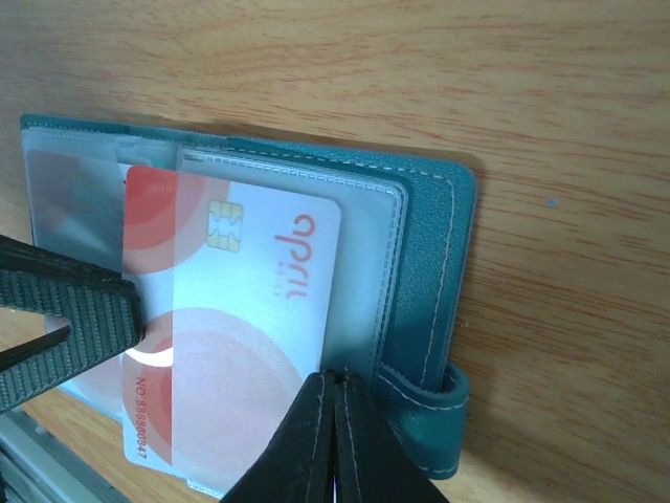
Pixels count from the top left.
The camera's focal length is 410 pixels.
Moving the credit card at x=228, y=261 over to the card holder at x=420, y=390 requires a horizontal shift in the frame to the right.
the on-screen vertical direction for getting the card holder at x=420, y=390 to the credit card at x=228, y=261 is up
